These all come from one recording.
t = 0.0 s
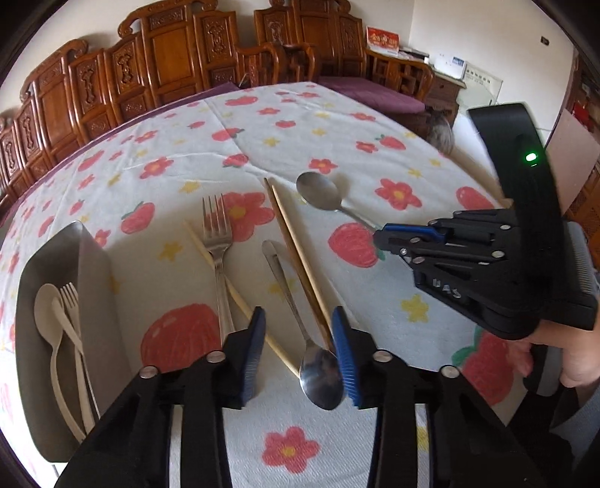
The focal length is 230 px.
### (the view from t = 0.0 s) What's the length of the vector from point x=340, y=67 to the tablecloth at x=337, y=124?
1160 millimetres

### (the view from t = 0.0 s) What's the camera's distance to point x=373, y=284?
179 millimetres

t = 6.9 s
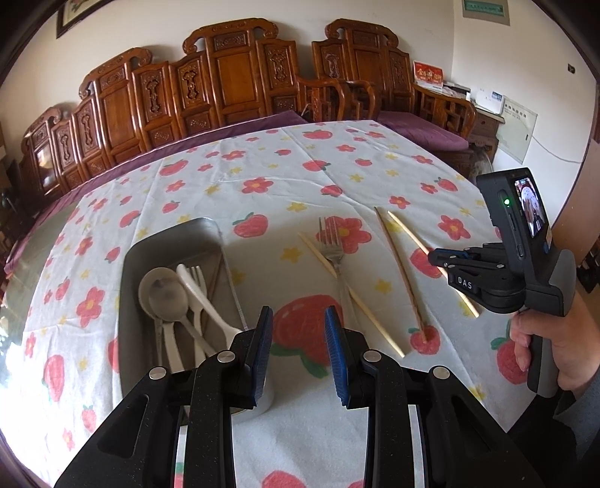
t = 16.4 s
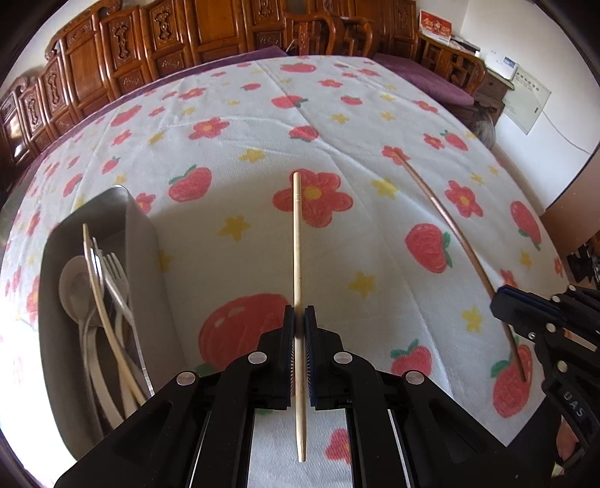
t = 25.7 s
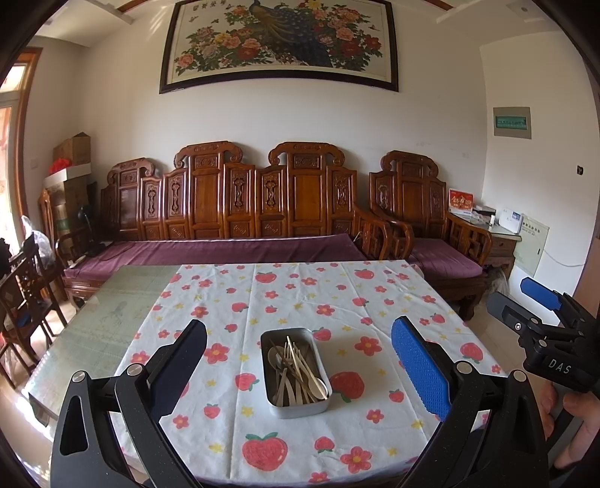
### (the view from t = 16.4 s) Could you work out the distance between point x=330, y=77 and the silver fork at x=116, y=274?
466 millimetres

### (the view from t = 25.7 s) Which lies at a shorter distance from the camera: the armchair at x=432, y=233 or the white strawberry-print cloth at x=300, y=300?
the white strawberry-print cloth

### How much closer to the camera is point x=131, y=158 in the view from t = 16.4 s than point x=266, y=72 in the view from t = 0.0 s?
390 millimetres

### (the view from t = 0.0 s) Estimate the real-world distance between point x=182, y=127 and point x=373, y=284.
431 millimetres

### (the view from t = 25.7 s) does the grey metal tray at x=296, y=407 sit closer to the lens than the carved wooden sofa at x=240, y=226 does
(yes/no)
yes

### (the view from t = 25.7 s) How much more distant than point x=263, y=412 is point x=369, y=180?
1217 millimetres

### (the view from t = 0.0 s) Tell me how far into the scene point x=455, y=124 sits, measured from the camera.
1206 millimetres

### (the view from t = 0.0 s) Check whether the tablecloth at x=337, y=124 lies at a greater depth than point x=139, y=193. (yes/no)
yes

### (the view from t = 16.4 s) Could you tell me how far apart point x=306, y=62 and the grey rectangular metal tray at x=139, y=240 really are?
535 millimetres

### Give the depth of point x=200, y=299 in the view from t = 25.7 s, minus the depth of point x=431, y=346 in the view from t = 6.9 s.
520 millimetres

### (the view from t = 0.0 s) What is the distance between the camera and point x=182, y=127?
355 millimetres

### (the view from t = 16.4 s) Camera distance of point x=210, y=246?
179 millimetres

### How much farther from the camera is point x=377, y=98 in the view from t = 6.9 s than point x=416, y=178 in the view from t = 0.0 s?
402 millimetres

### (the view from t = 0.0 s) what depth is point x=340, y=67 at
1044 millimetres

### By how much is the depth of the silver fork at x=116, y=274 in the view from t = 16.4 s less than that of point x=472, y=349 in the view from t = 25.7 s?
337 millimetres

